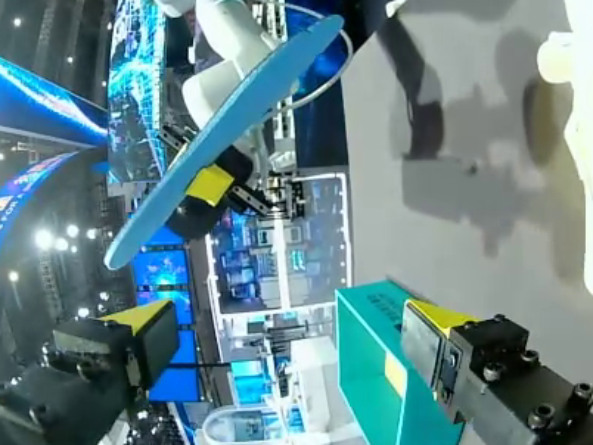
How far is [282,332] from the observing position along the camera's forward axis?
6.557 meters

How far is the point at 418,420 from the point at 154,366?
0.475m

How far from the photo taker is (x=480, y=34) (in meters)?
0.318

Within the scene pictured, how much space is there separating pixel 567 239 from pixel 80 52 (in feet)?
22.790

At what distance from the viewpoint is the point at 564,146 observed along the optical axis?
0.234 m

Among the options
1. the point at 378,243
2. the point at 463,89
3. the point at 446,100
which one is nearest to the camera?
the point at 463,89

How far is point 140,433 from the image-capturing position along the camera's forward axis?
5.822m

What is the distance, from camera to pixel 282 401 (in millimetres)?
5444

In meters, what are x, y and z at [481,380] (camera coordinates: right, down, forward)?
(0.042, 0.038, 0.057)

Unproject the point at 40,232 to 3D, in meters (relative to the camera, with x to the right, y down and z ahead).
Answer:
(-4.351, 0.287, 3.997)

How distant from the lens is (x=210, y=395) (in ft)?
21.255

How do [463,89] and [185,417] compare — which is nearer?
[463,89]

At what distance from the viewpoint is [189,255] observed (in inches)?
258.36

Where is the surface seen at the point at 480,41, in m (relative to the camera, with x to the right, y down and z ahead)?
(0.255, -0.244, 0.323)

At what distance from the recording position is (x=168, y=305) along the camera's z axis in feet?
0.323

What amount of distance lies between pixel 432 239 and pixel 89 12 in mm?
7190

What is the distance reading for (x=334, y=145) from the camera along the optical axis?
2377 mm

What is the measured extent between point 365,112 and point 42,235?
563.0cm

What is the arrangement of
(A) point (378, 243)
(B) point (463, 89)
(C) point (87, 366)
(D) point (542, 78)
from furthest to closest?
(A) point (378, 243), (B) point (463, 89), (D) point (542, 78), (C) point (87, 366)

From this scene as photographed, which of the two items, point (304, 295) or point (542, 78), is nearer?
point (542, 78)

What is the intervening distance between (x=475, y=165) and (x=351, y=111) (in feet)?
1.809

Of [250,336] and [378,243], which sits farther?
[250,336]

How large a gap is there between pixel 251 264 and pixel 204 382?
3176 millimetres
